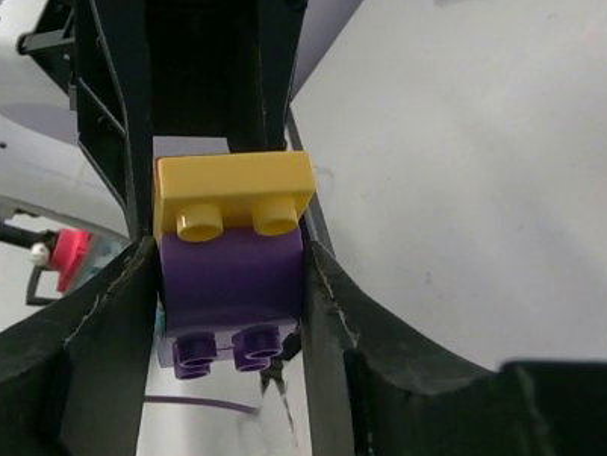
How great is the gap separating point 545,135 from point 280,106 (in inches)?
11.20

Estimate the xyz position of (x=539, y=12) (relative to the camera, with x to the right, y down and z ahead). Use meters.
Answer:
(0.175, -0.161, 0.445)

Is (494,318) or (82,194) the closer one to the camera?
(494,318)

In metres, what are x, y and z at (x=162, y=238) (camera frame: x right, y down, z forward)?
(-0.030, 0.002, 0.125)

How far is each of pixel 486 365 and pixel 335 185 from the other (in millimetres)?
275

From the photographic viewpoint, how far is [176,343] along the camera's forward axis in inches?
5.37

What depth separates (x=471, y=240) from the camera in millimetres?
431

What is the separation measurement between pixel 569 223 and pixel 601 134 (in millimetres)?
58

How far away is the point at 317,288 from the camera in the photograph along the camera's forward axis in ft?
0.363

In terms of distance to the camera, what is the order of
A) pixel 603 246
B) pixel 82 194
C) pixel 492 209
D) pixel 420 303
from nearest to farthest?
pixel 603 246, pixel 492 209, pixel 420 303, pixel 82 194

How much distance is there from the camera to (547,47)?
16.84 inches

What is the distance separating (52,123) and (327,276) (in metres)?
0.715

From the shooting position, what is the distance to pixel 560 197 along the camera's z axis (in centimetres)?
37.9

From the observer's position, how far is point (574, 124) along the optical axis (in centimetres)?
38.8

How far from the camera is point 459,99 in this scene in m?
0.492

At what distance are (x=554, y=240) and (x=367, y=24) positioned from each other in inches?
15.44

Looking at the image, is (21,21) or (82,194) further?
(82,194)

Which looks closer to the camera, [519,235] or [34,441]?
[34,441]

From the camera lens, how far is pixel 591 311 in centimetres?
34.0

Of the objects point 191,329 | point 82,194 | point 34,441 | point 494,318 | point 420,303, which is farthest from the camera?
point 82,194

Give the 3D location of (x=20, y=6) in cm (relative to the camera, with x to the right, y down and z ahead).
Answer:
(-16.4, -12.8, 32.1)

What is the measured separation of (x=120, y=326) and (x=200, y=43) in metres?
0.129

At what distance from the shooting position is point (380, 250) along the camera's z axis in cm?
51.5
